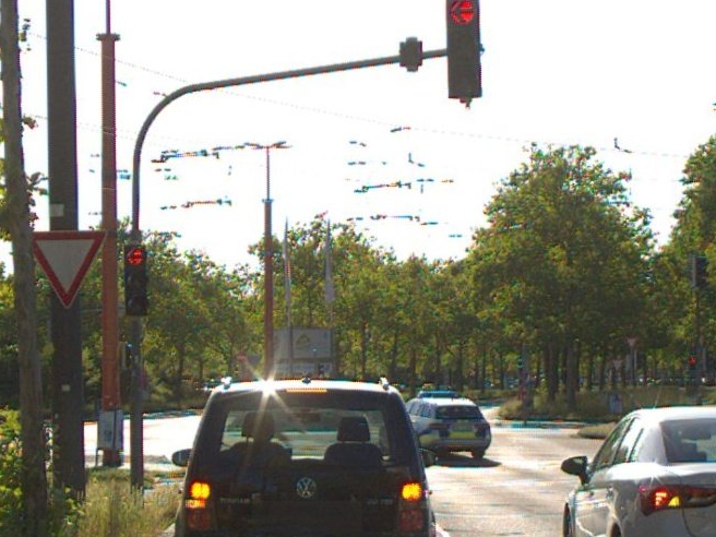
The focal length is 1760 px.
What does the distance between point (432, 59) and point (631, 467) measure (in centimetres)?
910

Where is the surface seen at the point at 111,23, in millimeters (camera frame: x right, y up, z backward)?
(-6038, 5709, -43573)

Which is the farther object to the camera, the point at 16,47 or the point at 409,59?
the point at 409,59

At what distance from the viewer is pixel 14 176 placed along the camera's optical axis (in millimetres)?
15413

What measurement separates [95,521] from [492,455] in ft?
91.9

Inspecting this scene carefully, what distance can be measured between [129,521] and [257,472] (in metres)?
6.07

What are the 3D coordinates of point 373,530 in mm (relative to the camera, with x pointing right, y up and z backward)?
(99, -1561, -10920)

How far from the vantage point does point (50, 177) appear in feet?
51.4

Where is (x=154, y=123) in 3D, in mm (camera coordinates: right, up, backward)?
(-2430, 1639, -21199)

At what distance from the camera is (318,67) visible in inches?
821

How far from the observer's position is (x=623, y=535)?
40.5ft

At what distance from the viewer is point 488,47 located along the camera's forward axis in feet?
67.2

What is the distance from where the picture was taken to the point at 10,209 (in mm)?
15483

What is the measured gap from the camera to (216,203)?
35968mm

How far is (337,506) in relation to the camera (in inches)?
434

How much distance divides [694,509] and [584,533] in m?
3.19

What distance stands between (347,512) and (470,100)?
9.84 meters

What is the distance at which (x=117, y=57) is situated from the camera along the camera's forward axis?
143ft

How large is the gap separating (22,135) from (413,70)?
20.1 ft
